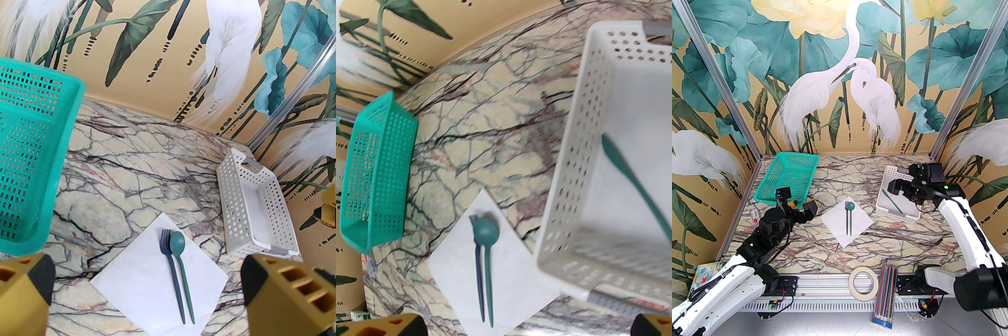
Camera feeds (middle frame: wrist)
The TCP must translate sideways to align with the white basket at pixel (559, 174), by 25mm to the right.
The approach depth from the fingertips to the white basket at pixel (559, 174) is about 159mm.
